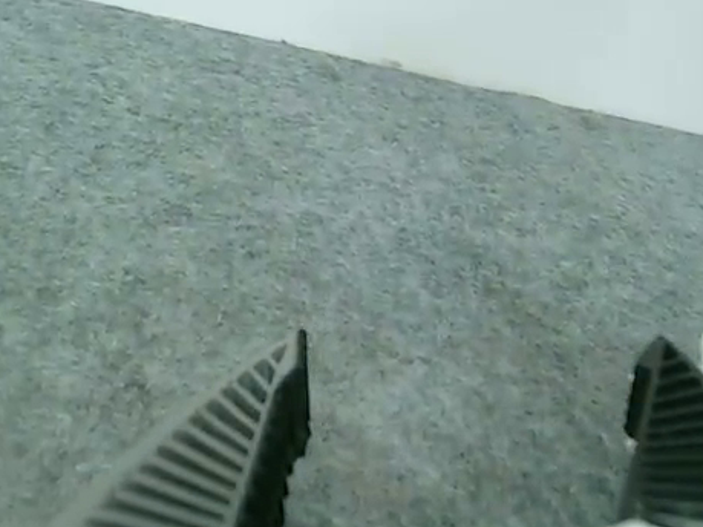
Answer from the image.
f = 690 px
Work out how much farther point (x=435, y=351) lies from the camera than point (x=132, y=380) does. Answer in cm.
By about 5.4cm.

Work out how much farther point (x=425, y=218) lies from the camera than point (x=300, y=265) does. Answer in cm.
By about 5.7cm.

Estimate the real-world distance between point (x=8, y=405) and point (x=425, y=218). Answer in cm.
The distance is about 20.7cm.

